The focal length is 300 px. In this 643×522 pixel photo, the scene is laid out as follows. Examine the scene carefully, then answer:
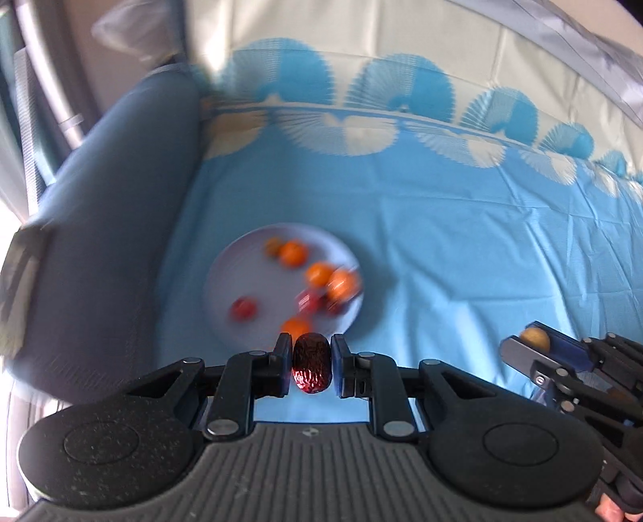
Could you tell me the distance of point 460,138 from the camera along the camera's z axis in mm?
611

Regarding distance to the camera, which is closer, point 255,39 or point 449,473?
point 449,473

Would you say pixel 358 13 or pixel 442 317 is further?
pixel 358 13

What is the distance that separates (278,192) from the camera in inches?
19.38

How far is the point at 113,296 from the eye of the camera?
28.3cm

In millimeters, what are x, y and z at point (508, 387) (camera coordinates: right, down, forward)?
(258, 159, 311)

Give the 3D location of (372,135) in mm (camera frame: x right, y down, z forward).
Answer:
(128, -287, 594)

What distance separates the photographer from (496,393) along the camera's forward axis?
0.225ft

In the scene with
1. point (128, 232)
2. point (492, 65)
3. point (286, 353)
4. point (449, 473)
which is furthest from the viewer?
point (492, 65)

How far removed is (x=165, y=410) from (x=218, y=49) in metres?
0.664

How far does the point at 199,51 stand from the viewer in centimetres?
48.3

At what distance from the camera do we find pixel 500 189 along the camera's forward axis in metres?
0.524

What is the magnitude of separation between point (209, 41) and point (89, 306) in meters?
0.564

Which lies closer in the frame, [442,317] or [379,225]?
[442,317]

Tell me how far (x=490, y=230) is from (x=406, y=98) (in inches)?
14.15

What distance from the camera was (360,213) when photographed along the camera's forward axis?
1.558ft

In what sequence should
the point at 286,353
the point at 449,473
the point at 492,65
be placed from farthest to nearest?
the point at 492,65 > the point at 286,353 > the point at 449,473

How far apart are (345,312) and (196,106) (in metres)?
0.496

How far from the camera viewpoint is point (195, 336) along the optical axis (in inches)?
13.38

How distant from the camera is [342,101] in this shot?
1.941 feet

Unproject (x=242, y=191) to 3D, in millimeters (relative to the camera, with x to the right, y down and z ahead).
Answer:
(-122, -130, 490)

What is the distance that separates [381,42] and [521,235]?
0.485 meters

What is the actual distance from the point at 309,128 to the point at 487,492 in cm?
65.8
